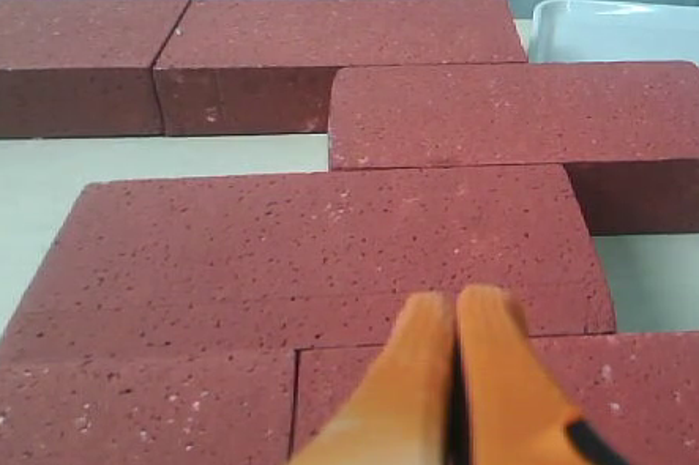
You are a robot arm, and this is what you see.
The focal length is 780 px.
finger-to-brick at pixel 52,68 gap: 17.7 inches
